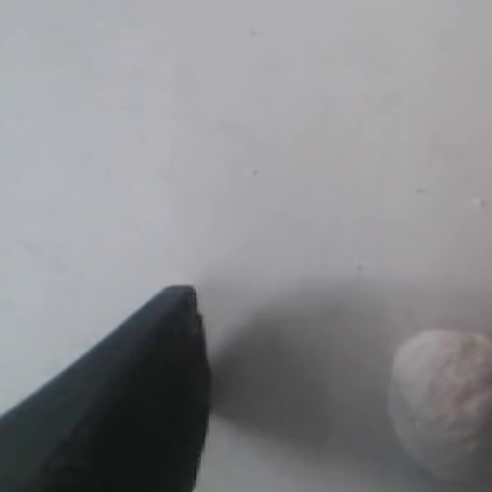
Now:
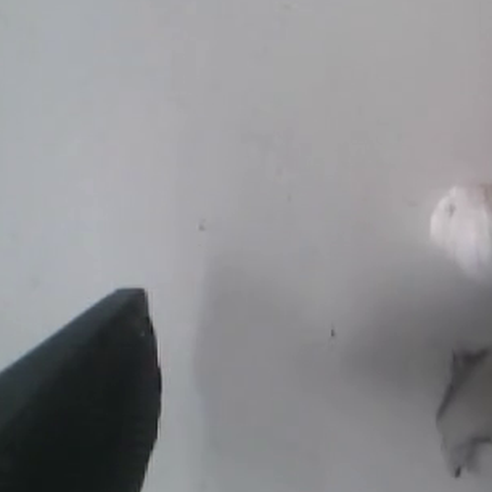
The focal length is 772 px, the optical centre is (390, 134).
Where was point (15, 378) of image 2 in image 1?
on the gripper
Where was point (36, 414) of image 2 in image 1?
on the gripper
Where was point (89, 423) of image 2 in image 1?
on the gripper
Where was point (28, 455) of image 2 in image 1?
on the gripper
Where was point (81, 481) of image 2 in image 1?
on the gripper
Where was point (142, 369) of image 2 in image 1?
on the gripper
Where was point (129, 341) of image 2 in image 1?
on the gripper
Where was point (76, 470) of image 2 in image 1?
on the gripper
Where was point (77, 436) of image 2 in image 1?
on the gripper
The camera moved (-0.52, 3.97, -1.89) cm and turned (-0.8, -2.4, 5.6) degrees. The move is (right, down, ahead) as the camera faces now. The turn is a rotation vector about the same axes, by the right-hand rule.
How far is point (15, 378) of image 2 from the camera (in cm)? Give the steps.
In image 1: it moves with the camera, so can't triangulate
Depth by eye ≈ 9.0 cm
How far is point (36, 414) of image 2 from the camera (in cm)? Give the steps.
In image 1: it moves with the camera, so can't triangulate
Depth by eye ≈ 8.4 cm
